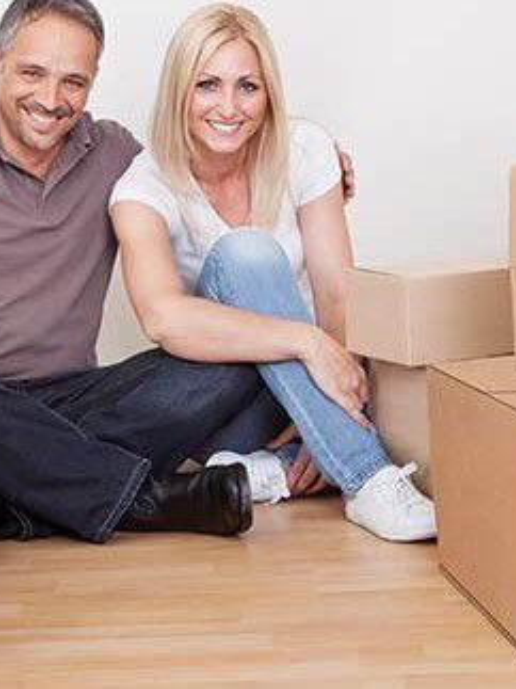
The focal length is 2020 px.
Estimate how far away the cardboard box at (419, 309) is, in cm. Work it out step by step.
Edge pixels: (347, 319), (512, 312)
True size ≈ 19.9 cm
Apparent size = √((512 − 347)² + (319 − 312)²) = 165 px
Depth = focal length × true size ÷ apparent size = 2020 × 19.9 ÷ 165 = 243.6 cm
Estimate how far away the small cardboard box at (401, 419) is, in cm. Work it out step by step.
Edge pixels: (418, 367), (425, 493)
True size ≈ 15.6 cm
Apparent size = √((425 − 418)² + (493 − 367)²) = 126 px
Depth = focal length × true size ÷ apparent size = 2020 × 15.6 ÷ 126 = 250.1 cm
